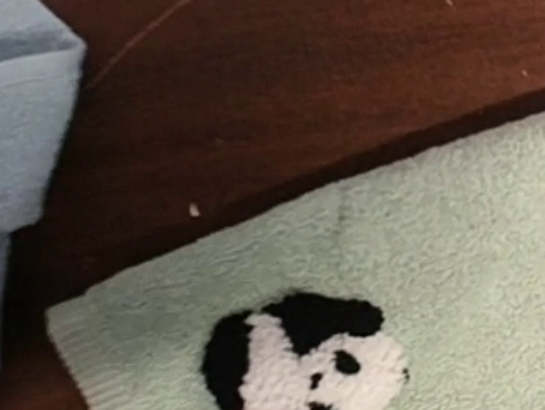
Prompt: I'd like the distance from the camera to pixel column 167, row 9. (in cm)
Response: about 19.0 cm

Prompt: Let me know whether pixel column 494, row 403 is farther from the camera than 12 cm. Answer yes or no.
Response: yes

Prompt: Distance of pixel column 511, row 124 from the lens? (in cm)
Response: about 19.7 cm

Prompt: Distance between pixel column 167, row 9 and pixel column 295, row 254 please
(in cm)
Response: about 9.4 cm

